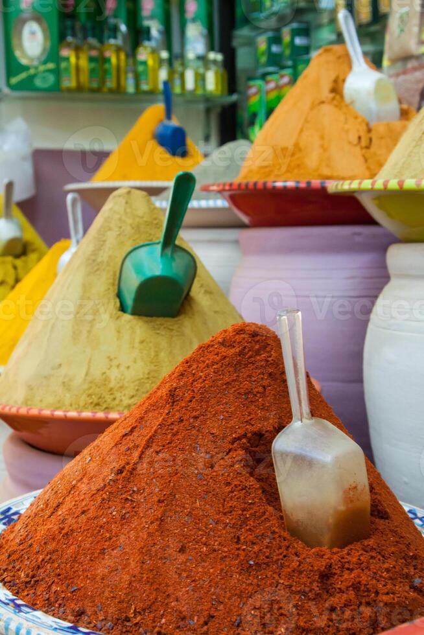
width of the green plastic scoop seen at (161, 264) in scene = 0.1 m
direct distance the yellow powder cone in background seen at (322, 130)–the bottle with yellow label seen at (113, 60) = 2.0 m
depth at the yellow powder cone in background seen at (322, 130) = 1.9 m
